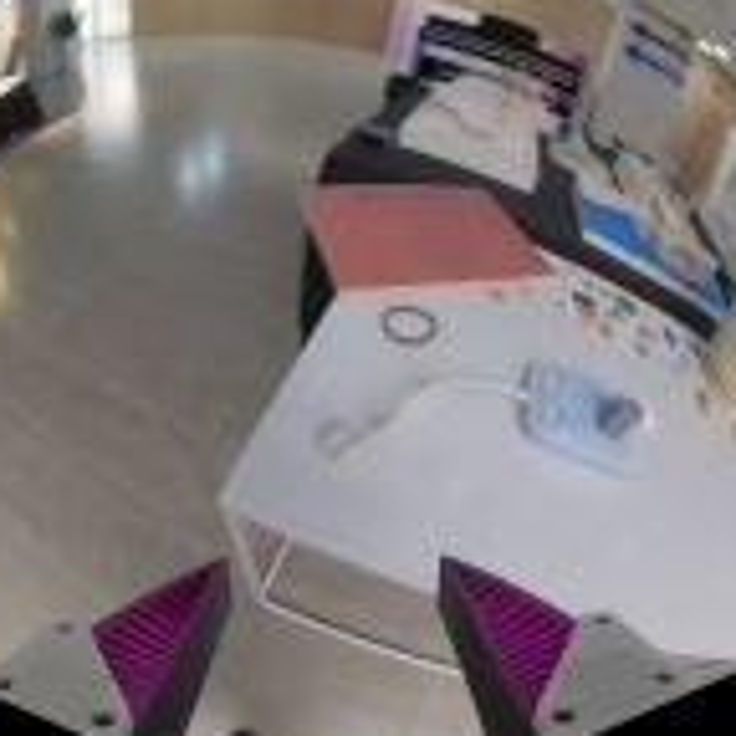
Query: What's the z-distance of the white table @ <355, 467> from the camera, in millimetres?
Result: Approx. 431 millimetres.
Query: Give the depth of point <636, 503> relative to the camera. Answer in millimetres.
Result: Approx. 465 millimetres.
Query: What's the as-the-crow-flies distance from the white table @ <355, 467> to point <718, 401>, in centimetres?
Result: Approx. 70.2 centimetres.
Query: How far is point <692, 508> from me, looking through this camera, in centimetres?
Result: Approx. 47.7 centimetres.
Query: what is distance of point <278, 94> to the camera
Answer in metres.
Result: Approx. 3.170 metres.
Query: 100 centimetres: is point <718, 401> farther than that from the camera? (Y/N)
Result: N.
